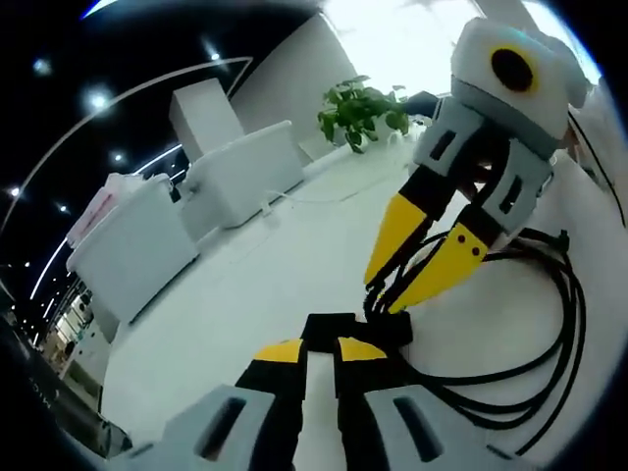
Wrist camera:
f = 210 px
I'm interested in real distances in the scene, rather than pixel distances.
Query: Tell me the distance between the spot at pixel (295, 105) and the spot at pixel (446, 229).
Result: about 327.3 cm
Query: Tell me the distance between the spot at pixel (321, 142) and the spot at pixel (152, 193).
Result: about 128.3 cm
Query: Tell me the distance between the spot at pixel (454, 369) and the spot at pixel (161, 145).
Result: about 523.6 cm
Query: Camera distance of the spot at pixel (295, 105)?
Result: about 268.9 cm
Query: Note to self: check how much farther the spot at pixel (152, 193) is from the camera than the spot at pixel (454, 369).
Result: about 33.5 cm
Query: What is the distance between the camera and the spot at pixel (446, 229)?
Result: about 18.6 cm
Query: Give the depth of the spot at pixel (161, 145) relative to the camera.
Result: about 320.9 cm
